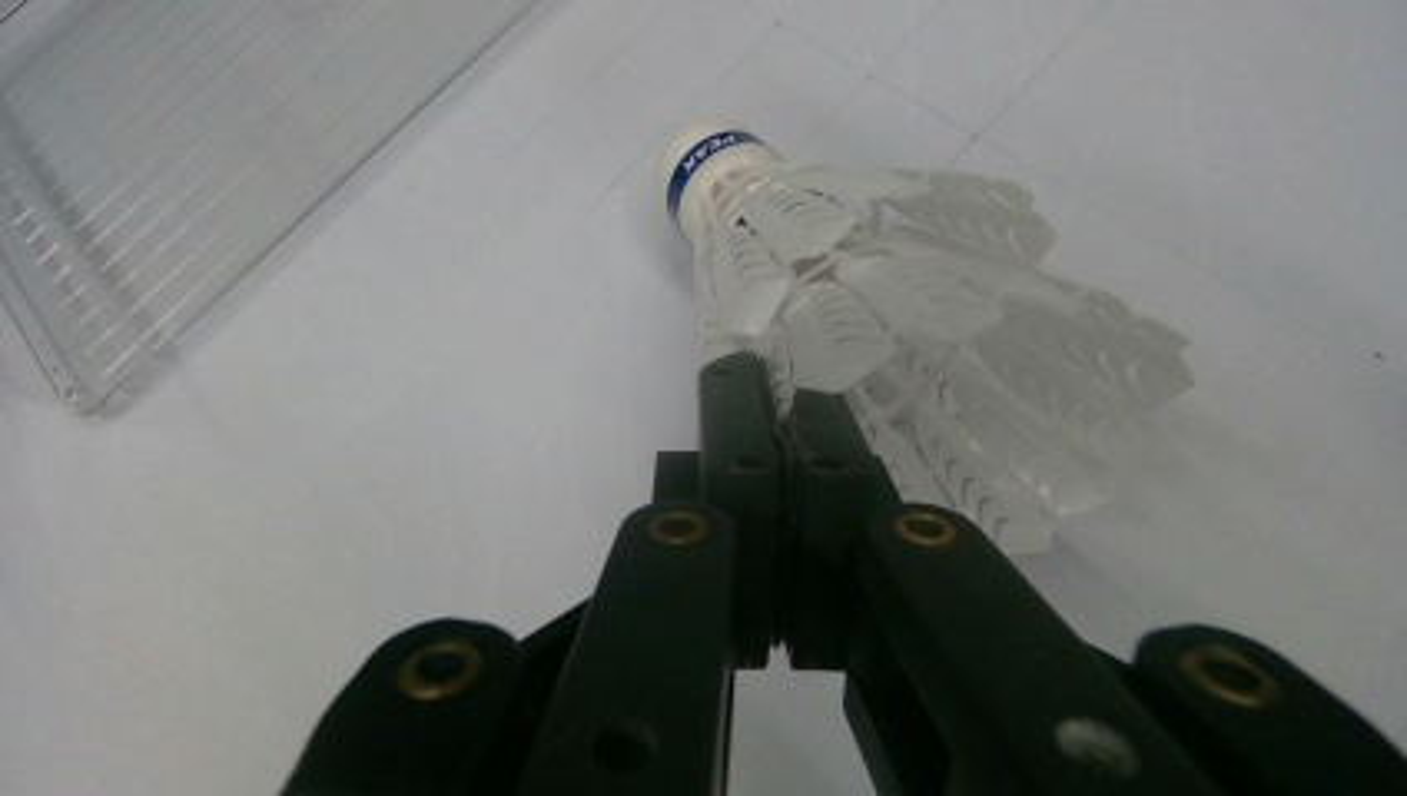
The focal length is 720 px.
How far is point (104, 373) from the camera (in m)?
0.194
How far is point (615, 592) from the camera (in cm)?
6.4
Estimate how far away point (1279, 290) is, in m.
0.138
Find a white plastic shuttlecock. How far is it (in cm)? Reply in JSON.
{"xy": [1003, 373], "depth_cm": 11.4}
